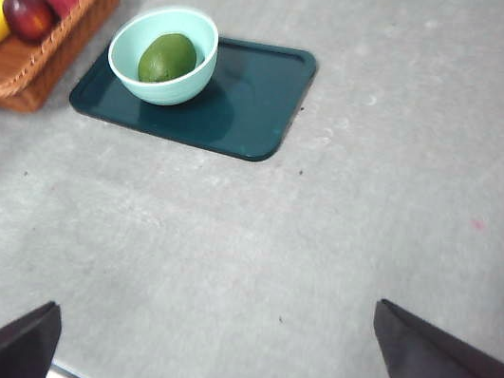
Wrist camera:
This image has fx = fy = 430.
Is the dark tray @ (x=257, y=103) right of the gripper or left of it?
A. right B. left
A. right
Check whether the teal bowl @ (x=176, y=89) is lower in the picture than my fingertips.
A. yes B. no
B. no
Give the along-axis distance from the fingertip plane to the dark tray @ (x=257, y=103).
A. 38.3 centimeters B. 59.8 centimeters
A. 38.3 centimeters
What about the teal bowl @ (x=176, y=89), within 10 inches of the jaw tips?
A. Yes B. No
B. No
